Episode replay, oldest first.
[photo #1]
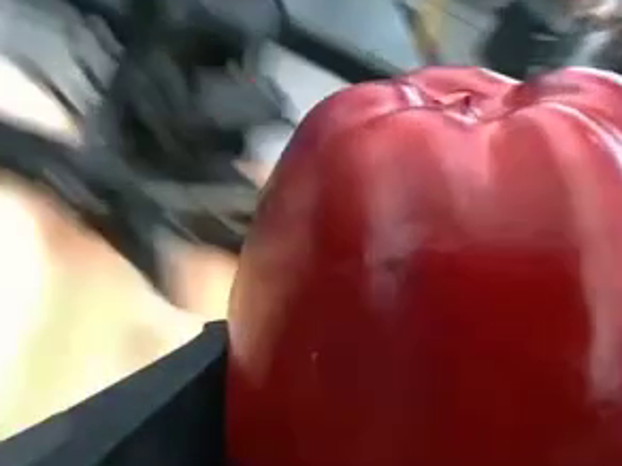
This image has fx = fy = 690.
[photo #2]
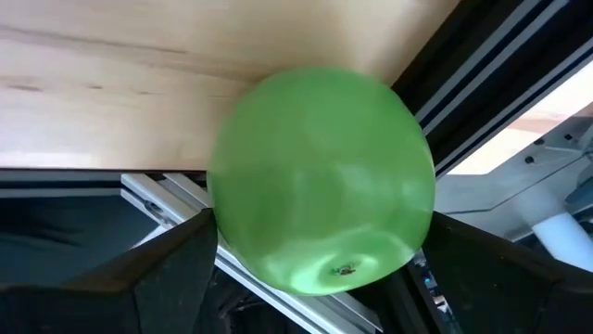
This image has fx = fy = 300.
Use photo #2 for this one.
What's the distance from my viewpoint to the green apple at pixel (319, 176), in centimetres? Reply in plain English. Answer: The green apple at pixel (319, 176) sits about 7.8 cm away.
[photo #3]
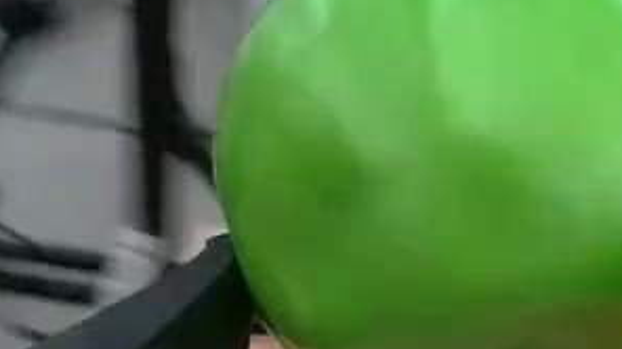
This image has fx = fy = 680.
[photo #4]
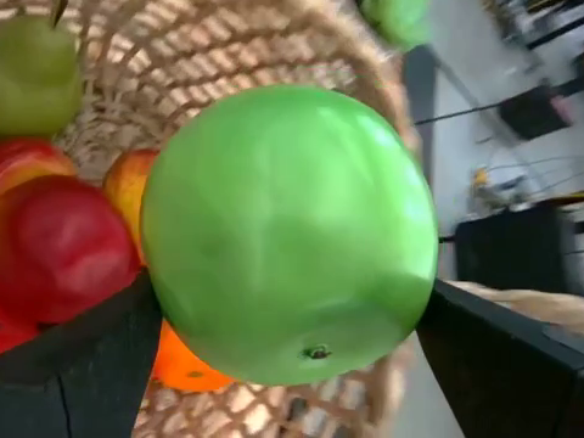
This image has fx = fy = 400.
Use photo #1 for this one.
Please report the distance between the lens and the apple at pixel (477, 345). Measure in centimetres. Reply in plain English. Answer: Approximately 7.2 cm.
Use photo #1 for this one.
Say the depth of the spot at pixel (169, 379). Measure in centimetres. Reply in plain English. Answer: Around 8.6 cm.
